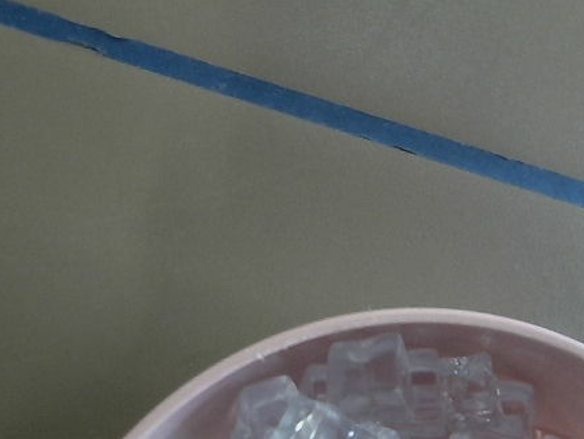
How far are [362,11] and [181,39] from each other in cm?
7.3

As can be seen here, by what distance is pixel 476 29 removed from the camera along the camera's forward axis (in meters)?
0.26

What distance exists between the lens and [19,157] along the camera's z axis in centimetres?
25.3

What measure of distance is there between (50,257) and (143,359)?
0.180 feet

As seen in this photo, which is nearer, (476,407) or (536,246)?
(476,407)

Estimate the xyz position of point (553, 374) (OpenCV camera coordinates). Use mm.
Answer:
(79, 47, 184)

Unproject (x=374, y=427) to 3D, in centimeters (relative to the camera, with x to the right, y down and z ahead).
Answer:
(2.7, 6.7, 19.7)

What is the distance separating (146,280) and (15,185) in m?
0.06

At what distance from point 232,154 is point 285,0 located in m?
0.07

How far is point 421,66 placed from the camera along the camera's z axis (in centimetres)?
25.4

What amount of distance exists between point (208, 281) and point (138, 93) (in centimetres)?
7.9

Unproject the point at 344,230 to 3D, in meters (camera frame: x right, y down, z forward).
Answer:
(0.021, 0.004, 0.251)

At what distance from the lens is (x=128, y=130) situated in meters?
0.25

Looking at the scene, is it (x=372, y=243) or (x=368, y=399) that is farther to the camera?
(x=372, y=243)

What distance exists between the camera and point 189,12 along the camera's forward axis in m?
0.26

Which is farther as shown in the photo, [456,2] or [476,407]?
[456,2]

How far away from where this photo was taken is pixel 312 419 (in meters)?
0.19

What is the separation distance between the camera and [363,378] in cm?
19.6

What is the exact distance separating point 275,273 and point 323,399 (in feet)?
0.22

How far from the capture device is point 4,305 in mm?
250

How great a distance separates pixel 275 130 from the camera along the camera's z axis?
0.830 feet
